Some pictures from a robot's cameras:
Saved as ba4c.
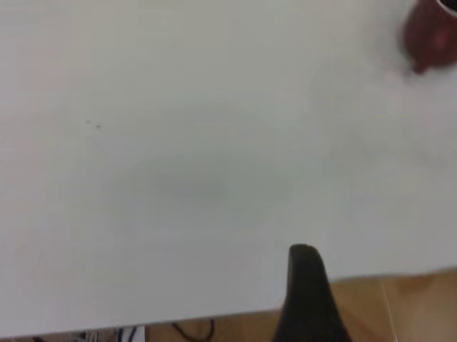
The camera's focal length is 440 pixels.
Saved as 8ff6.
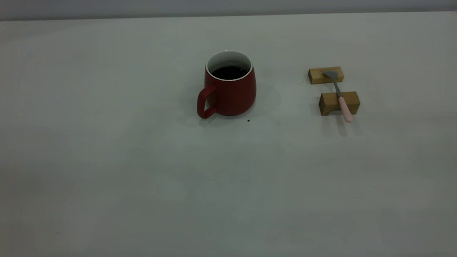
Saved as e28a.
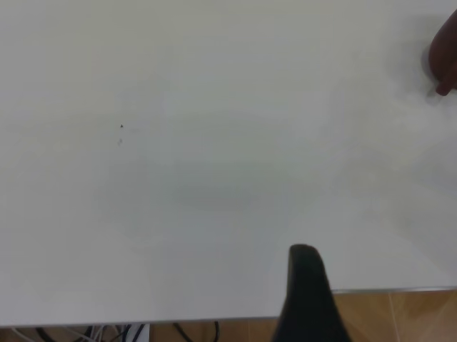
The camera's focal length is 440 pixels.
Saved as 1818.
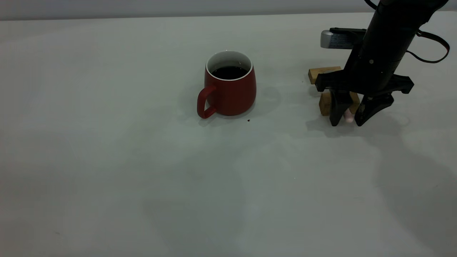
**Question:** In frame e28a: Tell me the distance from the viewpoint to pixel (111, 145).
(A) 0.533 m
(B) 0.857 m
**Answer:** A

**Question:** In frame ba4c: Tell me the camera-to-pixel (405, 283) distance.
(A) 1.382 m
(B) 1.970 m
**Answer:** A

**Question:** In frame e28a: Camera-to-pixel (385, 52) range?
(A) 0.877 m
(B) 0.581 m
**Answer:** B

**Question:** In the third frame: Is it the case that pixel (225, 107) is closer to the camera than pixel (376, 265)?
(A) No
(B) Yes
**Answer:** A

